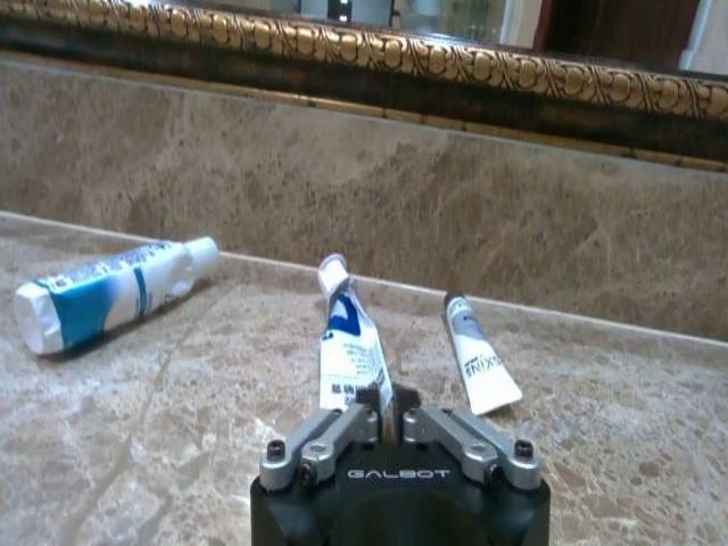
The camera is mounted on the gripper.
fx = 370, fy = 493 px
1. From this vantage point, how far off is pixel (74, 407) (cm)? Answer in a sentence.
Seen from the camera, pixel (74, 407) lies at a depth of 21.0 centimeters.
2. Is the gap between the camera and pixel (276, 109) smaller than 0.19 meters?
No.
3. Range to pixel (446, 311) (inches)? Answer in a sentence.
From the lens, pixel (446, 311) is about 13.2 inches away.
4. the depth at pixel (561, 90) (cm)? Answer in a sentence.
Seen from the camera, pixel (561, 90) lies at a depth of 31.7 centimeters.
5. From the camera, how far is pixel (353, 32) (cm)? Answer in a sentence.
The camera is separated from pixel (353, 32) by 33.1 centimeters.
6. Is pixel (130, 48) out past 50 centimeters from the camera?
No.
